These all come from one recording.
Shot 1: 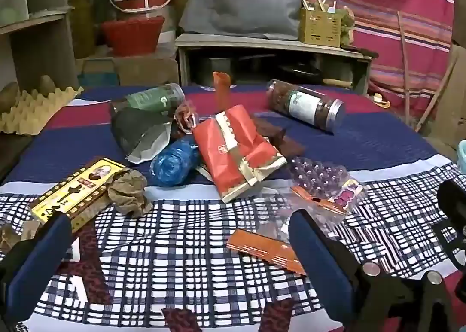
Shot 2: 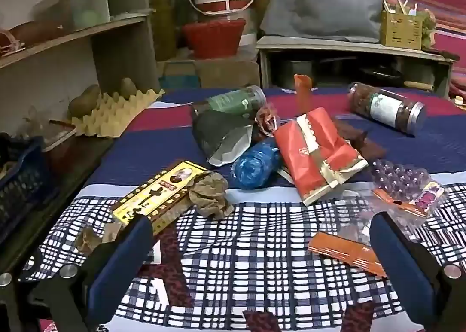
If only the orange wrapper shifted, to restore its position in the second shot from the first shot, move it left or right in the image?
Right.
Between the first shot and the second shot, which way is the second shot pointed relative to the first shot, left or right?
Left.
